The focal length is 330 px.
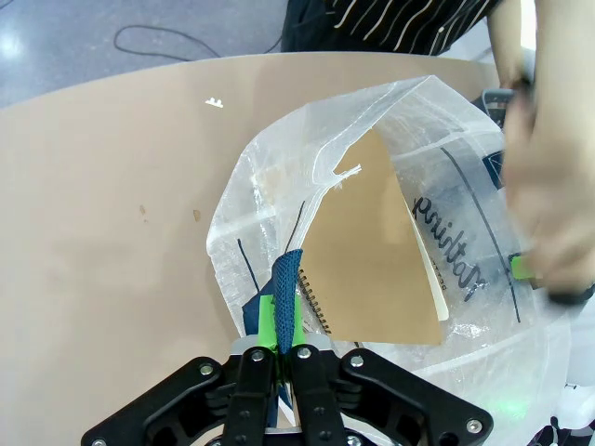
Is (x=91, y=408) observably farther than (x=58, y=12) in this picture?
No

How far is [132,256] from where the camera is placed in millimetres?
325

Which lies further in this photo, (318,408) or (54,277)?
(54,277)

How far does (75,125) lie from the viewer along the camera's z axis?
0.31 metres

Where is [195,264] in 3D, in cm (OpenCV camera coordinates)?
(-11.7, 2.6, 34.8)

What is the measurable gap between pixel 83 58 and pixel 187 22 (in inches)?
19.95

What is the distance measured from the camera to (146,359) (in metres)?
0.32

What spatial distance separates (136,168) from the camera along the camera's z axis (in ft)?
1.10

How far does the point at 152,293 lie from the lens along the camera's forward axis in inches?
12.93

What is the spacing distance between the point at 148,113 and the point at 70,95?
0.11 meters

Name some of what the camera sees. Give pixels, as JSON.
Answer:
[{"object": "notebook", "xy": [372, 252]}]

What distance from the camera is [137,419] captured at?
77mm

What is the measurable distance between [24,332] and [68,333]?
0.06m

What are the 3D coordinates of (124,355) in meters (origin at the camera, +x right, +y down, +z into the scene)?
(-0.192, 0.123, 0.309)

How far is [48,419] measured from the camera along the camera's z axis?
26.3cm

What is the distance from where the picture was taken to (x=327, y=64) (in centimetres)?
43.2

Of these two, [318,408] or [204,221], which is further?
[204,221]

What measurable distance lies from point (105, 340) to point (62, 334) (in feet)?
0.17
